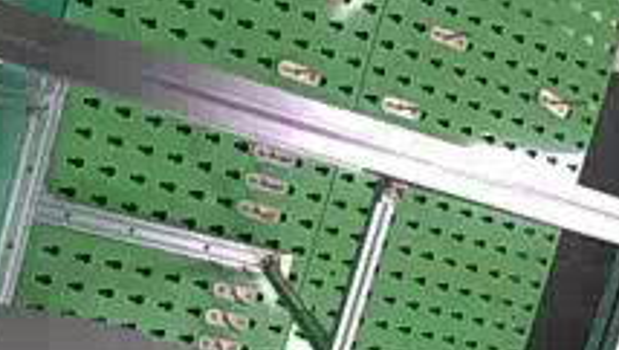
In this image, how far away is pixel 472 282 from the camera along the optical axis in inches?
47.77

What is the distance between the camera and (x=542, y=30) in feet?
3.93

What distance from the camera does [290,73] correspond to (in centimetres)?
109.4

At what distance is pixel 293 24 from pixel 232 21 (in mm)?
104

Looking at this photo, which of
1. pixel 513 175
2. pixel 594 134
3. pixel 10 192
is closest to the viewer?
pixel 513 175

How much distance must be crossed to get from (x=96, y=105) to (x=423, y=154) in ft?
2.84

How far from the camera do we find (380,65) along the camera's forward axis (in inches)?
44.45

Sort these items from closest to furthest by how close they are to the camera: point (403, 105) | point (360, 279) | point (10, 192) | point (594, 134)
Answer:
point (360, 279) → point (10, 192) → point (403, 105) → point (594, 134)

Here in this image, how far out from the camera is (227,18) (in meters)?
1.06

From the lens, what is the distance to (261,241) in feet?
3.64

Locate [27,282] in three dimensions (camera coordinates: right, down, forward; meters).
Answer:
(-0.457, 0.175, 1.024)

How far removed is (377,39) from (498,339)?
0.65 meters

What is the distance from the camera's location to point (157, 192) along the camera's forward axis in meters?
1.06

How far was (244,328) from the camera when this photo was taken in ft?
3.65

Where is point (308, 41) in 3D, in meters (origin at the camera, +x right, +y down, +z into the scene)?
(-0.001, -0.230, 1.097)

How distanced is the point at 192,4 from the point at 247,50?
115 millimetres

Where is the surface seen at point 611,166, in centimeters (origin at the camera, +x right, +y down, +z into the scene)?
(66.8, -1.9, 134.7)

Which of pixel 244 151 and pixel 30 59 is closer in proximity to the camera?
pixel 30 59

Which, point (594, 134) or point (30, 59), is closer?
point (30, 59)

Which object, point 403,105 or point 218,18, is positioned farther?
point 403,105

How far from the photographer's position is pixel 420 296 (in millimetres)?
1190

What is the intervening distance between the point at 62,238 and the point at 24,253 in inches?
2.34
